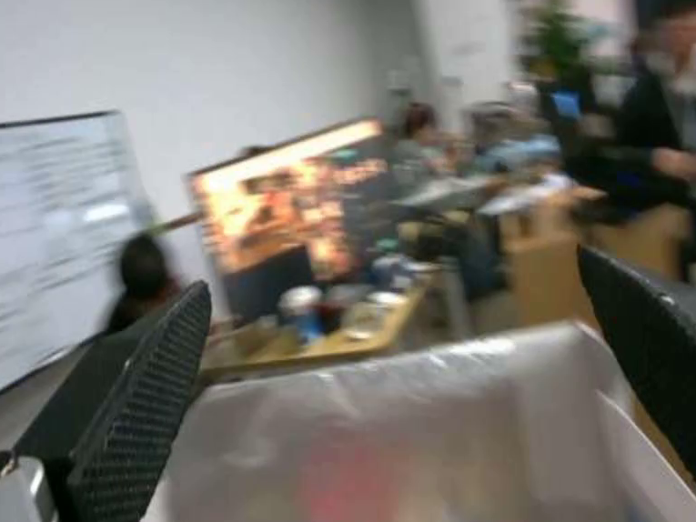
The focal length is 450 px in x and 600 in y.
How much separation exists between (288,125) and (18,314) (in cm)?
243.3

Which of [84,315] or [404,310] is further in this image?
[84,315]

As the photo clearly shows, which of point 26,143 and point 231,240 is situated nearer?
point 231,240

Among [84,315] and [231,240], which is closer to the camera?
[231,240]

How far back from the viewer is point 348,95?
491.1 centimetres

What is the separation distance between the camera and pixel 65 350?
2252 millimetres

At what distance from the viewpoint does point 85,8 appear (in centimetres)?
252.1

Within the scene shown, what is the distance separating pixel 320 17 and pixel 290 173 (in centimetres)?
371.3

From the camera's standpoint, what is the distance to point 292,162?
4.303ft

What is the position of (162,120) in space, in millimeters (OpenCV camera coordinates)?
(-1227, -699, 2898)

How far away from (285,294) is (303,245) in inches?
4.68

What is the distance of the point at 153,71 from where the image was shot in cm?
287.0

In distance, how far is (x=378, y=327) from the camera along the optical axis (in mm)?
1217

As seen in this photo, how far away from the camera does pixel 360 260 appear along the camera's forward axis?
1.360 metres

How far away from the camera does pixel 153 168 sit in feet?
9.226

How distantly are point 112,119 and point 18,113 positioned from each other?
0.460 meters

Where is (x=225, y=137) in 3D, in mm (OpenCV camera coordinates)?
(-933, -704, 3337)

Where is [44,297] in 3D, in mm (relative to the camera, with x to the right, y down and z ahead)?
(-1494, 135, 2173)

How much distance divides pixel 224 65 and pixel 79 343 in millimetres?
1863

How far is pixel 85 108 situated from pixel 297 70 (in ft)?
6.855

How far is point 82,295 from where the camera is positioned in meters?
2.343
